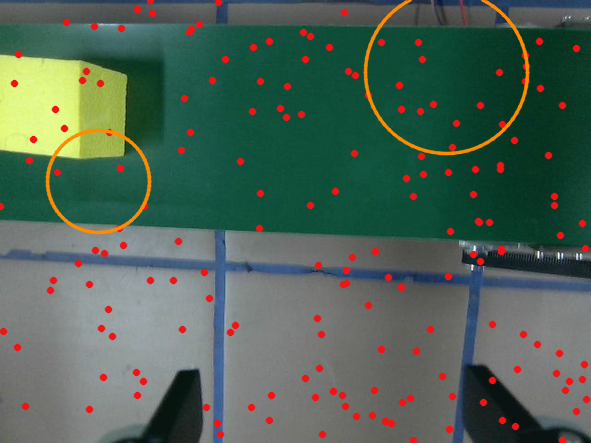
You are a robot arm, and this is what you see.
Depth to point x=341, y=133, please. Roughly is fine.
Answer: ~12 inches
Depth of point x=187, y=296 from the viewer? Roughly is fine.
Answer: ~16 inches
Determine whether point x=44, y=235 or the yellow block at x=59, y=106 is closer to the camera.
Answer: the yellow block at x=59, y=106
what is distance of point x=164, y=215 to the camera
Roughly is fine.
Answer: ~13 inches
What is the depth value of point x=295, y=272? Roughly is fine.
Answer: ~16 inches
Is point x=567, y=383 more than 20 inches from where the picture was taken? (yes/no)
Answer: no
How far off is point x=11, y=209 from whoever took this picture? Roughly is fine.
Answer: ~13 inches
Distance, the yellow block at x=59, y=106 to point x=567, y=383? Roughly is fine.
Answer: ~19 inches
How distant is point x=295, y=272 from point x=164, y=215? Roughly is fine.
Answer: ~5 inches
